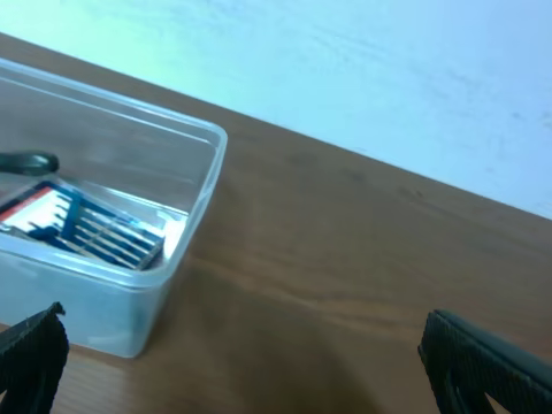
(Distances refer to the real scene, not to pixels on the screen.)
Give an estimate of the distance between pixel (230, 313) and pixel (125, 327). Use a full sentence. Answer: Pixel (230, 313) and pixel (125, 327) are 10.6 cm apart.
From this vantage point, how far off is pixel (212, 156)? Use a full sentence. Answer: The range from the camera to pixel (212, 156) is 32.3 cm.
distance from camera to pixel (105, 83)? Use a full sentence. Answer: Pixel (105, 83) sits 53.6 cm from the camera.
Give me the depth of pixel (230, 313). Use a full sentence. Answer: The depth of pixel (230, 313) is 29.7 cm.
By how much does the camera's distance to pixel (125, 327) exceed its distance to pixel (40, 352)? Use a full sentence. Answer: The depth of pixel (125, 327) exceeds that of pixel (40, 352) by 12.2 cm.
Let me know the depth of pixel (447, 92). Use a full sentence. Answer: The z-distance from the camera to pixel (447, 92) is 53.9 cm.
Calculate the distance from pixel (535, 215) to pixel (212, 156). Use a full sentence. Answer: Pixel (212, 156) lies at a distance from pixel (535, 215) of about 56.6 cm.
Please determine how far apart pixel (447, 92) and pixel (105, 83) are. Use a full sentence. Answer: The direct distance between pixel (447, 92) and pixel (105, 83) works out to 49.4 cm.
